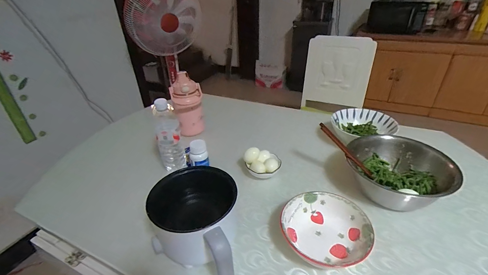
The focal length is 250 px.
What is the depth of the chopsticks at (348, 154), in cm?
62.8
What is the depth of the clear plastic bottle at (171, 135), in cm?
70.1
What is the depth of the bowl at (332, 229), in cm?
52.6
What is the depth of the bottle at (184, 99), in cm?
86.7
